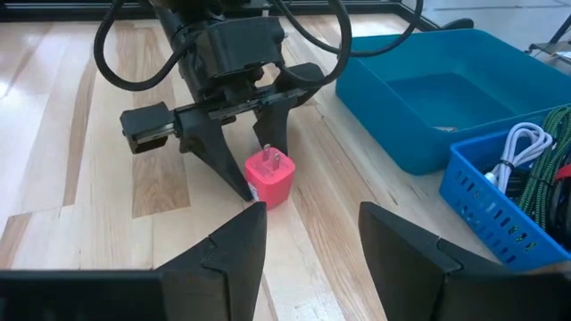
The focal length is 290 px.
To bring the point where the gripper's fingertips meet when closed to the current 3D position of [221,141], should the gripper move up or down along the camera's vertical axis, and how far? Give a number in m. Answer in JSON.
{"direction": "up", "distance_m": 0.036}

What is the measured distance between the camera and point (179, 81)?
37.7cm

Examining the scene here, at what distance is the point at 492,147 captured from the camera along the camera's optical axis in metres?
0.271

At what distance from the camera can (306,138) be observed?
1.065ft

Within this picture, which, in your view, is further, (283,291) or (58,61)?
(58,61)

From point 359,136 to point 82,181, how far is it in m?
0.282

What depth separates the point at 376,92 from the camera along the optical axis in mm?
305

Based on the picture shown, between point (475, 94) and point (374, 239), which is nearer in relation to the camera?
point (374, 239)

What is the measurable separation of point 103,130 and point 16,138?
0.248 feet

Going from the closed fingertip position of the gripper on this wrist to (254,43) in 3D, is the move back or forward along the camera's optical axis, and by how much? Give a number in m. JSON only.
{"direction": "forward", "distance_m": 0.093}

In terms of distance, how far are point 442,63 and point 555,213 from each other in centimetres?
30.5

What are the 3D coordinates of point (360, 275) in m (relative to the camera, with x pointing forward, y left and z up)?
(0.222, -0.057, -0.087)

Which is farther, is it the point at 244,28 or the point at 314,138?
the point at 314,138

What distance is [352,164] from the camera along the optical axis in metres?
0.304

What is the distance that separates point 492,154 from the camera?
0.278 m

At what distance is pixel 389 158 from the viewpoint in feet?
1.038

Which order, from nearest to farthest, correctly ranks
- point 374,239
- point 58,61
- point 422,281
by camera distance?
1. point 422,281
2. point 374,239
3. point 58,61

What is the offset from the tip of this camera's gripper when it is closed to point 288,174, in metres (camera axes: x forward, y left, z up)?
(0.127, 0.009, 0.010)

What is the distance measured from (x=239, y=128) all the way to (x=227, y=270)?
276 mm

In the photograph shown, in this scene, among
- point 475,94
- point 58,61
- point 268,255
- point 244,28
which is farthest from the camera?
point 475,94

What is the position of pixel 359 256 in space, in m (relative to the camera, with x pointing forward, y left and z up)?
(0.233, -0.058, -0.075)

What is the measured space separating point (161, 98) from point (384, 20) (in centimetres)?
50.1

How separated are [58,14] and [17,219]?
392mm

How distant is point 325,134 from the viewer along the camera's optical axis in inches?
13.16

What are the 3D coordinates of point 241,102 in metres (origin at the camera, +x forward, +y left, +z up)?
(0.241, 0.038, 0.050)

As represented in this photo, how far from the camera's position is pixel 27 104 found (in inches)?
12.41

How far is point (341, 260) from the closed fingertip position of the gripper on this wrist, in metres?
0.137
